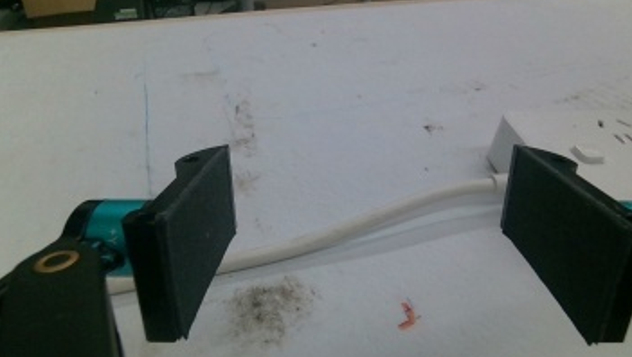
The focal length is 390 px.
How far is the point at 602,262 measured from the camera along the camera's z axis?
7.0cm

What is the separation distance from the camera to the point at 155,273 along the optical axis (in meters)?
0.071

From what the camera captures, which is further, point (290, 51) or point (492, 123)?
point (290, 51)

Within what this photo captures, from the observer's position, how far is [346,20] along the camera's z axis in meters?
0.408

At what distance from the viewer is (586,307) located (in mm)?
75

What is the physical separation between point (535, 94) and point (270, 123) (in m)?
0.203

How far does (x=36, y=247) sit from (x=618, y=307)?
0.208m

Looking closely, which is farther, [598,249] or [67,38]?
[67,38]

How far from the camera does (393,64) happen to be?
1.072ft

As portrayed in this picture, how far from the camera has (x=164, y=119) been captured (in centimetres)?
25.7

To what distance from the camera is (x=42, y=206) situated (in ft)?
0.647

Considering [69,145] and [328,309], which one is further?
[69,145]

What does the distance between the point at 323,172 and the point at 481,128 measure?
0.115 m

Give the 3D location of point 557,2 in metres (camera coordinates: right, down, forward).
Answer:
(0.314, -0.228, 0.482)

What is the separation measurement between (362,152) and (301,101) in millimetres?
70

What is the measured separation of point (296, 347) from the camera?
0.143m

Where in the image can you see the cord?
(359,224)

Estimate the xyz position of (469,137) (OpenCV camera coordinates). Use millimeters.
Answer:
(98, -26, 244)
